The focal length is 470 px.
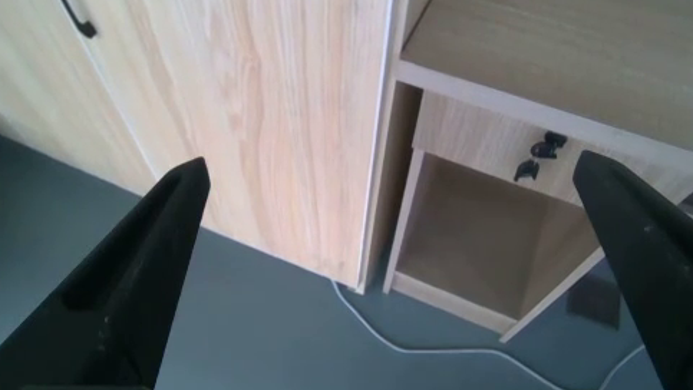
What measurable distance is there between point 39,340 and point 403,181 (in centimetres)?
73.3

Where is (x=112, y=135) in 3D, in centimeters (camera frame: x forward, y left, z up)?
(84.9, 42.0, 10.6)

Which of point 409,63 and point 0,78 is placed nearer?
point 409,63

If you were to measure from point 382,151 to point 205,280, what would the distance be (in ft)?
2.19

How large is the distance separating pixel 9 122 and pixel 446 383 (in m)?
1.08

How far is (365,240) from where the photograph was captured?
2.640 ft

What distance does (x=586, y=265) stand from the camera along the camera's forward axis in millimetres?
685

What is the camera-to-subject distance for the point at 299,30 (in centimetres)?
48.2

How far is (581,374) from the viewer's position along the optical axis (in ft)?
3.29

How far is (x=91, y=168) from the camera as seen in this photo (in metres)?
1.04

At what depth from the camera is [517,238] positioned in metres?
1.01

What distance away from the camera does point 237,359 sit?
99.8cm

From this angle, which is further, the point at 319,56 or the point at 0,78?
the point at 0,78

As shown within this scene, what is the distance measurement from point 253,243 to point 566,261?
59.9 centimetres

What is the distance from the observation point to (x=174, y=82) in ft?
2.09

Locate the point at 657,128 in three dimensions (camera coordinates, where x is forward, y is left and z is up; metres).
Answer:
(0.436, -0.290, 0.062)

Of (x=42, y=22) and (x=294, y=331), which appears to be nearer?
(x=42, y=22)
